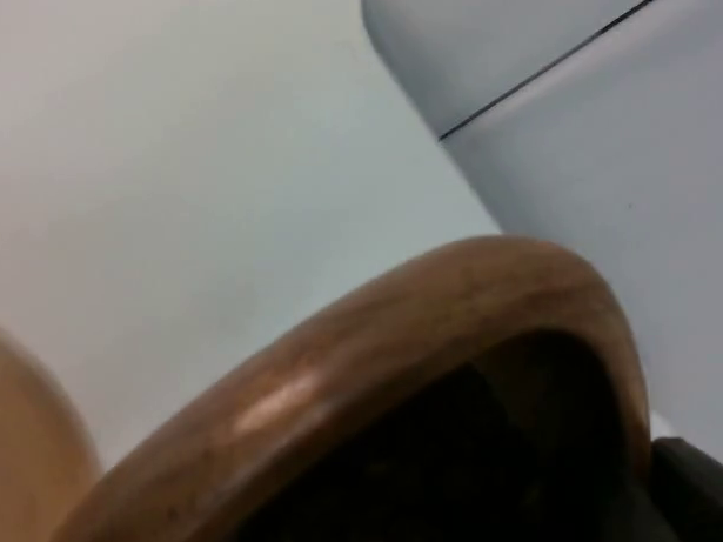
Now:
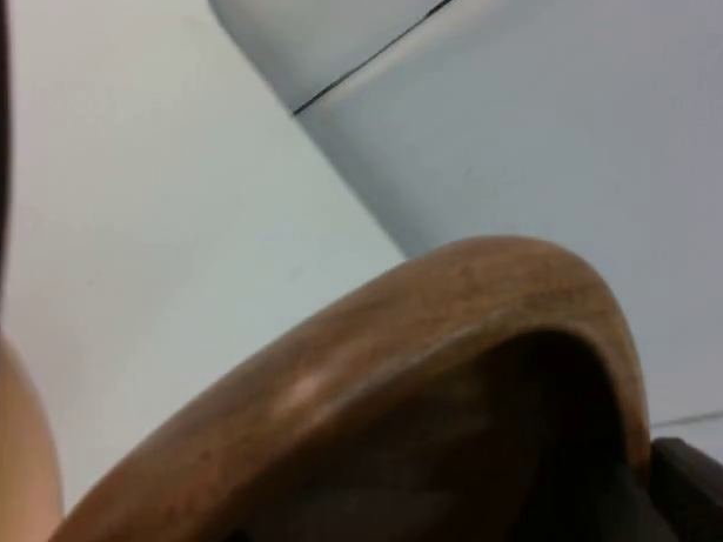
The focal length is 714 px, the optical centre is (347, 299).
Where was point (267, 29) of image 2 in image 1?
[420, 51]
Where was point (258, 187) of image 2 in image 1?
[398, 218]
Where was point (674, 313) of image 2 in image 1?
out of view
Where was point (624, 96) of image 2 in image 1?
out of view
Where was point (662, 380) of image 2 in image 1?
out of view
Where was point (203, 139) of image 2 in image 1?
[347, 169]
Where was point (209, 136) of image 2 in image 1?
[353, 167]
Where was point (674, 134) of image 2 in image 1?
out of view
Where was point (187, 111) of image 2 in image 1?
[333, 141]
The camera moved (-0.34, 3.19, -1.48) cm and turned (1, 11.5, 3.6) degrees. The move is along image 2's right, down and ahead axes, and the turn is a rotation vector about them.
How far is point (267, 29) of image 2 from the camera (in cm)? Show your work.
Match in image 1: (420, 51)
Lens distortion: small
Without the rotation = (420, 51) rotated by (-1, -11.5, -3.6) degrees = (261, 65)
Parallax in y = 65 - 29 = 36 px
Pixels from centre = 65 - 299 = -234 px
Depth = (focal length × move down - pixels from centre × move ahead) / parallax = (714 × 3.19 - (-234) × (-1.48)) / 36 = (2277.66 - 346.32) / 36 = 1931.34 / 36 = 53.6 cm
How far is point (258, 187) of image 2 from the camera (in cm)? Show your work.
Match in image 1: (398, 218)
Lens distortion: small
Without the rotation = (398, 218) rotated by (-1, -11.5, -3.6) degrees = (249, 232)
Parallax in y = 232 - 187 = 45 px
Pixels from centre = 232 - 299 = -67 px
Depth = (focal length × move down - pixels from centre × move ahead) / parallax = (714 × 3.19 - (-67) × (-1.48)) / 45 = (2277.66 - 99.16) / 45 = 2178.5 / 45 = 48.4 cm
